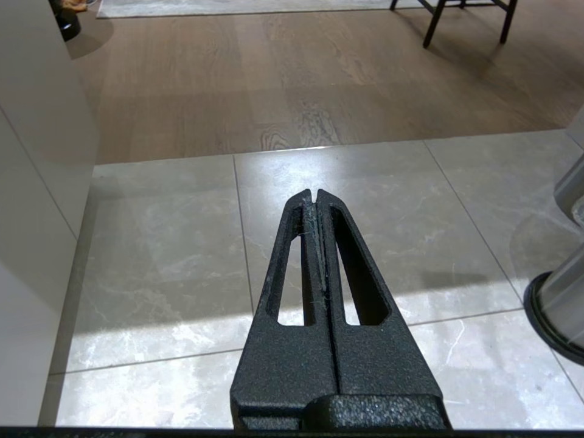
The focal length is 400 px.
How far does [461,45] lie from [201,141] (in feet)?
4.231

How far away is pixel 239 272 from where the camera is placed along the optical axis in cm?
90.4

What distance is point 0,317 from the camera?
0.527m

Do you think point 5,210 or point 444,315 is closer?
point 5,210

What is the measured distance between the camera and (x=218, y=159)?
1169mm

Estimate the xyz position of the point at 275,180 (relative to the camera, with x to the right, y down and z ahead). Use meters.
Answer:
(-0.045, -0.106, 1.119)

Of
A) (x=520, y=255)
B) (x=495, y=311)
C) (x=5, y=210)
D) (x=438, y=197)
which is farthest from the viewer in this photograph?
(x=438, y=197)

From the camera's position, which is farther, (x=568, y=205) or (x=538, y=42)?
(x=538, y=42)

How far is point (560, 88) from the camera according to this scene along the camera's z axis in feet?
5.135

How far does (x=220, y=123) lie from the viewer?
1.291m

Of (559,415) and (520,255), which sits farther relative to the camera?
(520,255)

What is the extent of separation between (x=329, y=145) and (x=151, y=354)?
0.791 meters

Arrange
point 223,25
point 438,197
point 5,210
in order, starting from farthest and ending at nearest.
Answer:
point 223,25
point 438,197
point 5,210

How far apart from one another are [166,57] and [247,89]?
16.08 inches

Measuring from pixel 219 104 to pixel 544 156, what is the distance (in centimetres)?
107.3

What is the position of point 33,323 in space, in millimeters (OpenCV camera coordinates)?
(-416, 169, 617)

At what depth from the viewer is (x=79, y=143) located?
0.889 metres

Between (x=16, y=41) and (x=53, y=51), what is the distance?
15.2cm

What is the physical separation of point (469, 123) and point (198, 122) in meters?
0.920

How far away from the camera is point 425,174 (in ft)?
3.868

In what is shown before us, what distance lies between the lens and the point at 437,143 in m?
1.283

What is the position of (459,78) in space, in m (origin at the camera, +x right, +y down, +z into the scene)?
(0.662, -0.555, 1.581)

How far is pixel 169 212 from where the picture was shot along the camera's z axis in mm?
1018
